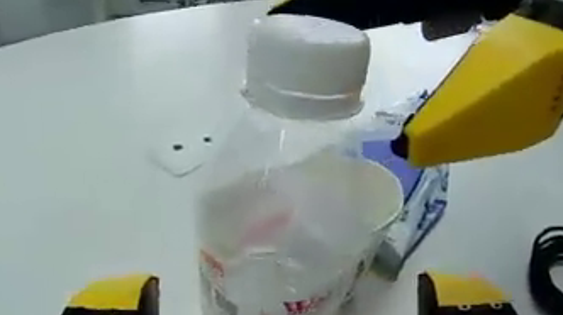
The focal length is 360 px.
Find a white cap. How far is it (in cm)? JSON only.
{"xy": [306, 70], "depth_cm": 8.1}
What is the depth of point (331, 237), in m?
0.094
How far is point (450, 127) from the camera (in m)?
0.065
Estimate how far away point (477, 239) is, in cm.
26.8
